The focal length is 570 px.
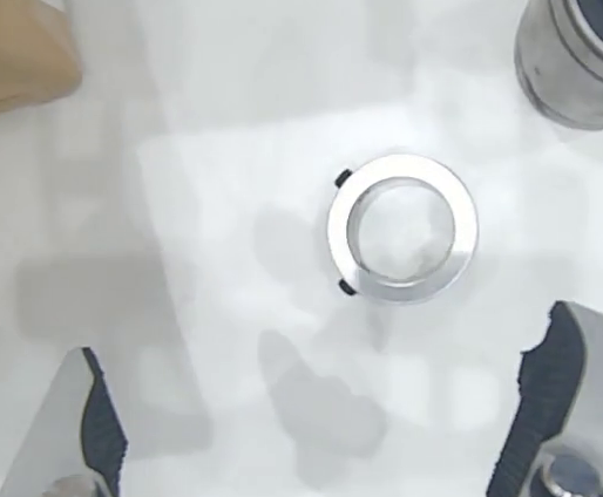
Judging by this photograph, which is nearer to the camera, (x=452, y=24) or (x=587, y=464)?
(x=587, y=464)

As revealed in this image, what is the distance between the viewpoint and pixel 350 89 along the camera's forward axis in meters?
0.205

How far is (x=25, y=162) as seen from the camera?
0.239 metres

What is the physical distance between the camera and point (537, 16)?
0.151 metres

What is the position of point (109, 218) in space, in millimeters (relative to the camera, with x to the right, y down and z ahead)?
(-78, -11, 231)

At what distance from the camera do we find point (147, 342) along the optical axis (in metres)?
0.230

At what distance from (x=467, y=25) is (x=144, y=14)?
117mm

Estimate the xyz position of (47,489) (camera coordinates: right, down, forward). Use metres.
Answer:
(-0.043, 0.040, 0.088)

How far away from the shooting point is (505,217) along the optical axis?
7.62 inches

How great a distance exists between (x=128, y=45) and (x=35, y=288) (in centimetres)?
10.6

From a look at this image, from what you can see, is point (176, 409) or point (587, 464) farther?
point (176, 409)

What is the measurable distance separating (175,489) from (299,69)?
0.578ft

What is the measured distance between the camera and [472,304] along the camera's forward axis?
0.648ft

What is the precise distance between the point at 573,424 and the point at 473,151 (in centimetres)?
13.3

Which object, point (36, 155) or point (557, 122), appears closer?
point (557, 122)

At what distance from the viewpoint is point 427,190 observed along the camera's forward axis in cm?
19.9

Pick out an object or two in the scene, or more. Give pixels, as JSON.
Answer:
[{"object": "silver ring", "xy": [402, 226]}]

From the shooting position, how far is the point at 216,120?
21.8 centimetres
